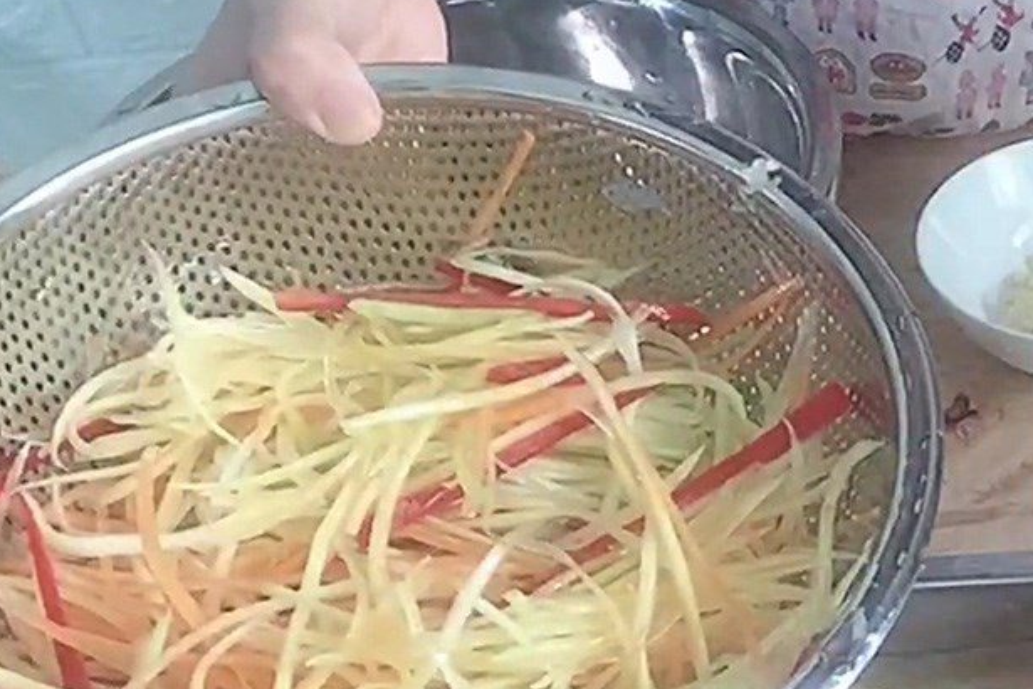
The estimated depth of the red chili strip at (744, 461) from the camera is 812 millimetres.
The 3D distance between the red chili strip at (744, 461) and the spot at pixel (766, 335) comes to 41 millimetres.
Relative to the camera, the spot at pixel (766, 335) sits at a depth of 832 millimetres.
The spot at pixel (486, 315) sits 860 millimetres from the camera.
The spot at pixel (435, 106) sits 850 millimetres from the camera.
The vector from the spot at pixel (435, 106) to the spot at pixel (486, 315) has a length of 61 millimetres.
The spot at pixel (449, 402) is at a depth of 841 millimetres.
